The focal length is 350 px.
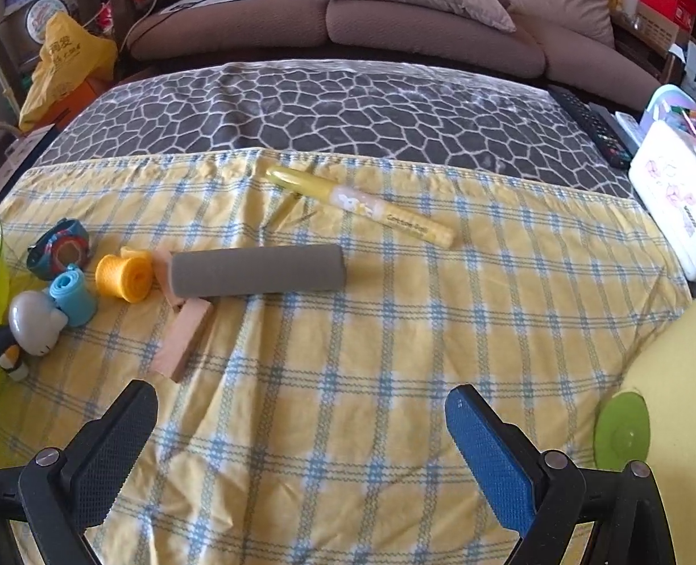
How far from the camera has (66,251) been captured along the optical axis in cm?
19.6

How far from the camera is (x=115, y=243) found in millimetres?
225

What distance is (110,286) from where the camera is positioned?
180mm

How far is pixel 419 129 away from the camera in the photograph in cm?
32.6

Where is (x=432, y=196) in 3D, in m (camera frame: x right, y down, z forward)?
(0.066, -0.066, 0.261)

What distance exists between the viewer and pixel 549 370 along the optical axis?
18.9 cm

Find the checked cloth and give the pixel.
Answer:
(339, 416)

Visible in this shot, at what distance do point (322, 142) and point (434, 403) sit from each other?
23.9 cm

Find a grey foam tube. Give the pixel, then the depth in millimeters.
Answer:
(257,269), 190 millimeters

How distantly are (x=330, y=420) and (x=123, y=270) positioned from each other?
14.7 cm

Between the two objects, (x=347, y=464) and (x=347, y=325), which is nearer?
(x=347, y=464)

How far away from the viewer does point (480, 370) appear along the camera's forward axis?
0.19 m

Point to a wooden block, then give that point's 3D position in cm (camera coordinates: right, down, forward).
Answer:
(183,338), at (-9.1, 3.2, 18.0)

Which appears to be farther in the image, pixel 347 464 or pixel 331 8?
pixel 331 8

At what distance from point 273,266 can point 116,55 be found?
107.4 centimetres

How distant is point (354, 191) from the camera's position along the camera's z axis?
0.789 feet

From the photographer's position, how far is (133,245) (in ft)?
0.74

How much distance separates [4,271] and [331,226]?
253mm

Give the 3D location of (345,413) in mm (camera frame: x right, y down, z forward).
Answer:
(0, 67, 172)

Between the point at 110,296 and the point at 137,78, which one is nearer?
the point at 110,296
